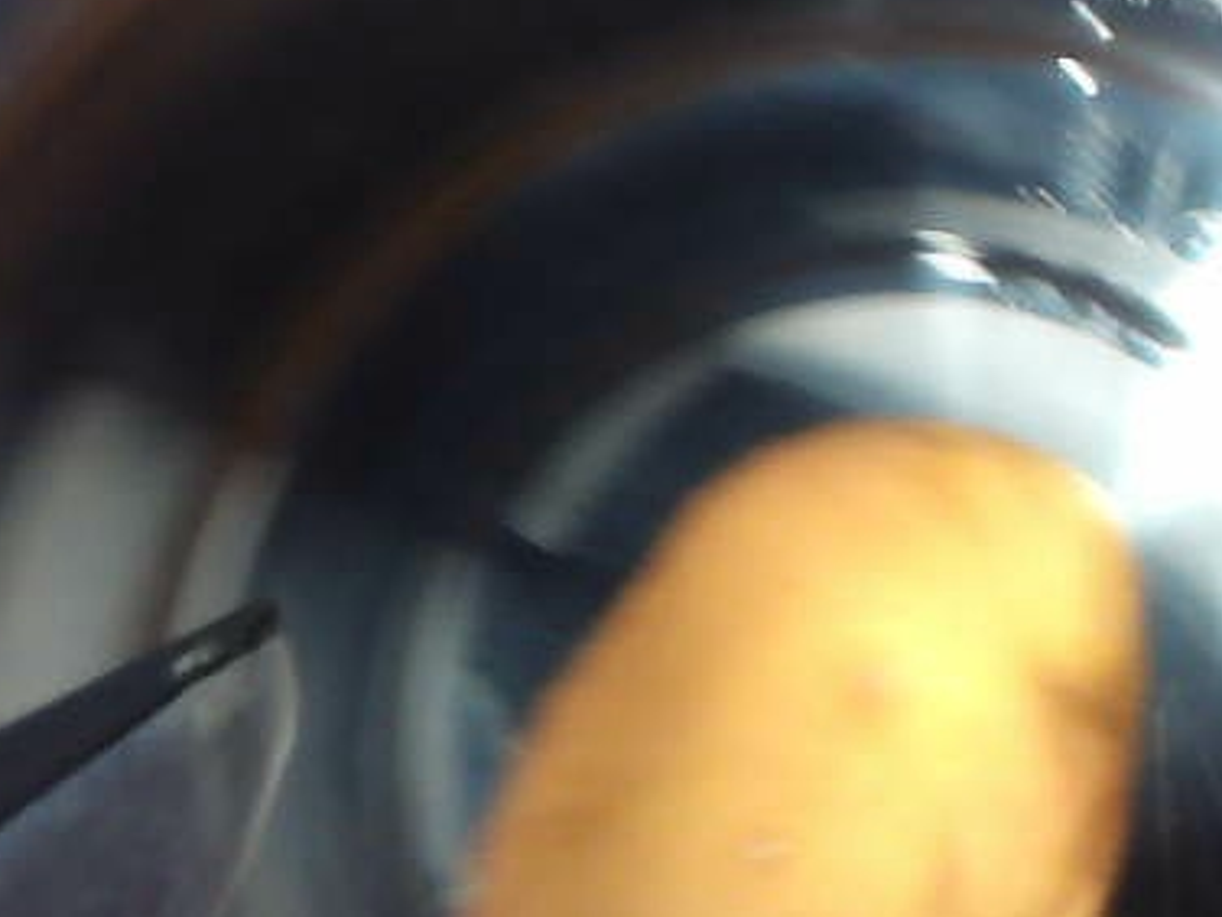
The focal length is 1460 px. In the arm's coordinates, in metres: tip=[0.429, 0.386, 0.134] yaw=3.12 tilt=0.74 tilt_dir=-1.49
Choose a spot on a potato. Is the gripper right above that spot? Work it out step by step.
Potato: pixel (810, 785)
Going straight down, the gripper lands at: (804, 643)
Gap right in the picture ~ 0.000 m
Gap up in the picture ~ -0.012 m
Picture right, in the arm's axes = (cos(yaw), sin(yaw)) = (cos(3.12), sin(3.12)) = (-1.000, 0.022)
Picture up, in the arm's axes = (-sin(yaw), cos(yaw)) = (-0.022, -1.000)
Move = gap right * picture right + gap up * picture up = 0.000 * (-1.000, 0.022) + (-0.012) * (-0.022, -1.000) = (0.000, 0.012) m
Target = tip + move = (0.429, 0.386) + (0.000, 0.012) = (0.429, 0.398) m
Distance to move = sqrt(0.000**2 + 0.012**2) = 0.012 m
Lined up (within 0.02 m)? 0.012 < 0.02, so yes
